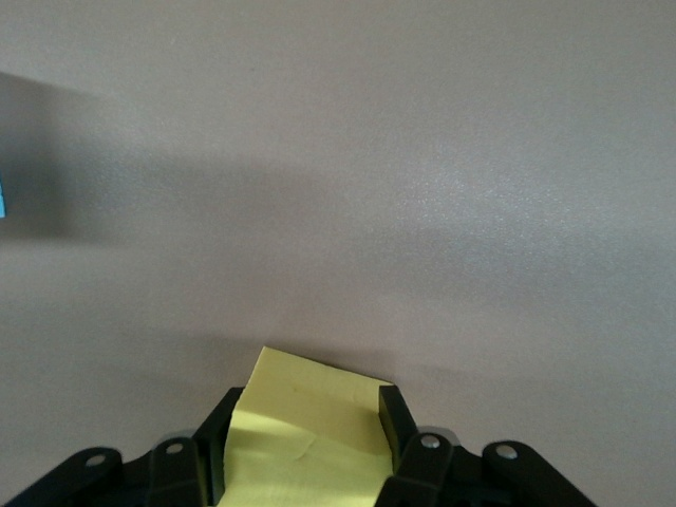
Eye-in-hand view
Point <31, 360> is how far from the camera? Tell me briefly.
Maybe 177 millimetres.

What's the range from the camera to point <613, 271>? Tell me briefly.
I'd say 184 millimetres.

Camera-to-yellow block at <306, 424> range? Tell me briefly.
It's 128 millimetres away.

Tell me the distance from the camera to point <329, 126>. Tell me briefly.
Its depth is about 170 millimetres.

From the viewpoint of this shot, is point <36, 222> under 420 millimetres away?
Yes.

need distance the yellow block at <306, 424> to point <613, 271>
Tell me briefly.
About 152 millimetres apart.

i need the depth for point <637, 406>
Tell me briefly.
I'd estimate 193 millimetres.

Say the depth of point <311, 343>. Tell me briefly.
181 millimetres or so.

